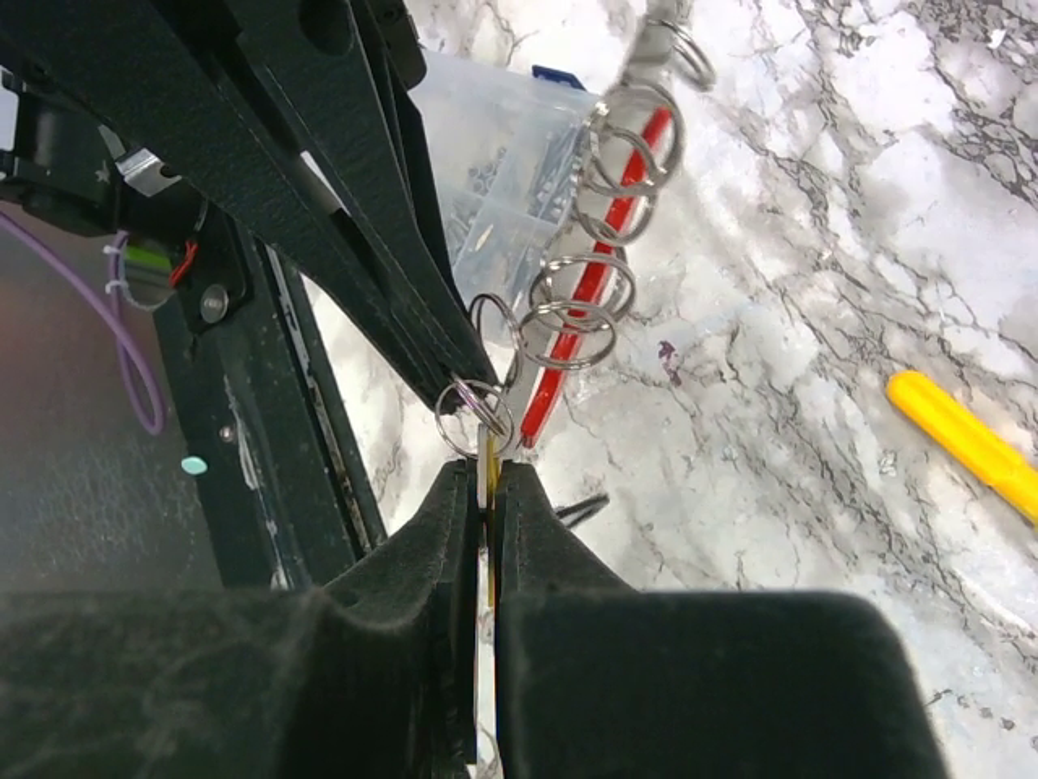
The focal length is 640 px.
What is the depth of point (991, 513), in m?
0.27
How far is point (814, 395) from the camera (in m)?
0.30
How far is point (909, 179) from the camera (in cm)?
28.7
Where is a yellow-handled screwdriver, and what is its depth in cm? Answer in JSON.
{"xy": [993, 461], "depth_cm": 25.3}
